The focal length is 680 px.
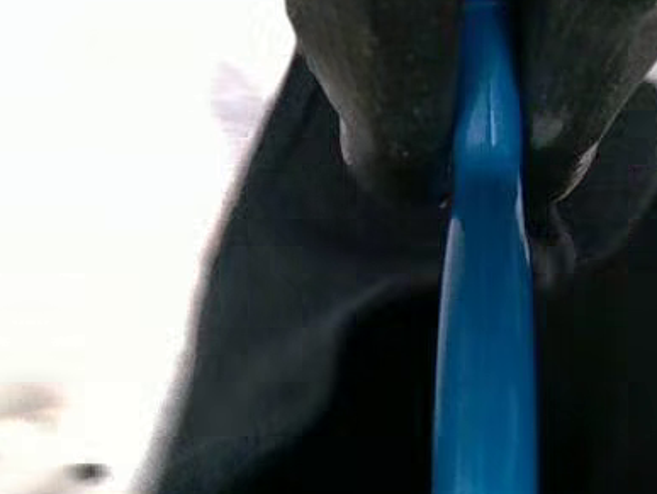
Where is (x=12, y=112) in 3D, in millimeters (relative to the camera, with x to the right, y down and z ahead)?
(-371, -159, 853)

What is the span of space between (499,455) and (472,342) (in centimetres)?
1.1

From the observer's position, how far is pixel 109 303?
926 mm

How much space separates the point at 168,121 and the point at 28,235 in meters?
0.26

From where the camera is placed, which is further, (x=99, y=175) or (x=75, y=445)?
(x=75, y=445)

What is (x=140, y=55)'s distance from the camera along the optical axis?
31.00 inches

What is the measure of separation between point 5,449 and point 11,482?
0.06 meters

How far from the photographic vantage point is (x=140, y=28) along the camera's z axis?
0.78m

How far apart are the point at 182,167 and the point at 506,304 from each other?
31.12 inches

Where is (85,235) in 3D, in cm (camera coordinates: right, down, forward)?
(-30.3, -1.5, 89.6)

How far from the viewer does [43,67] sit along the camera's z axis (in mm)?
820

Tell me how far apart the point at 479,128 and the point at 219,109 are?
29.45 inches

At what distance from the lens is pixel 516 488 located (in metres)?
0.06

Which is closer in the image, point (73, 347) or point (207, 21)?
point (207, 21)

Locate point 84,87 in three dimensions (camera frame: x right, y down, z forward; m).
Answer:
(-0.278, -0.183, 0.818)

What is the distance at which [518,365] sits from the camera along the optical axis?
0.07m

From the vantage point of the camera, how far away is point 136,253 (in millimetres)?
889

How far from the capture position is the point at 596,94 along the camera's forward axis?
0.07m

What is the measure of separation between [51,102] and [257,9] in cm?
27.7

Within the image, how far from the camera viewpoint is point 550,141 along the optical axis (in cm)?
7.0
